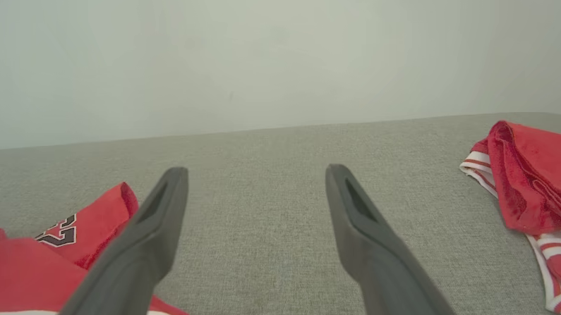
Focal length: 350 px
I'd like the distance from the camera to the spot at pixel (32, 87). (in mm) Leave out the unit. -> 613
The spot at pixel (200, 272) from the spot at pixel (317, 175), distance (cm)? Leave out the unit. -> 14.6
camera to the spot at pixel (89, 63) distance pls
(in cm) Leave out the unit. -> 59.1
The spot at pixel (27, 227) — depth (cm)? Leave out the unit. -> 28.5
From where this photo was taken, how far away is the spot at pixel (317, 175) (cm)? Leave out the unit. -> 33.0
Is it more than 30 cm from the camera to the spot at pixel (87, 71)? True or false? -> True
